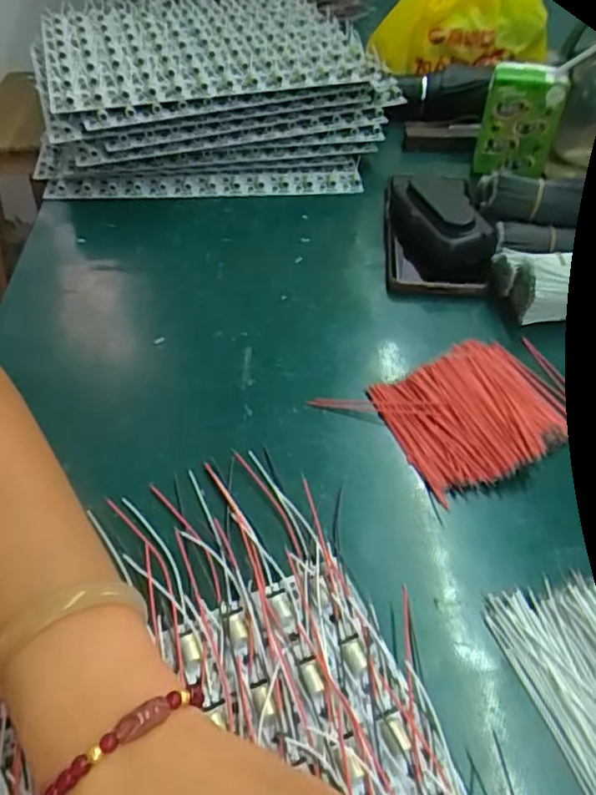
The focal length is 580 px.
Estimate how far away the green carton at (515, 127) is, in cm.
52.6
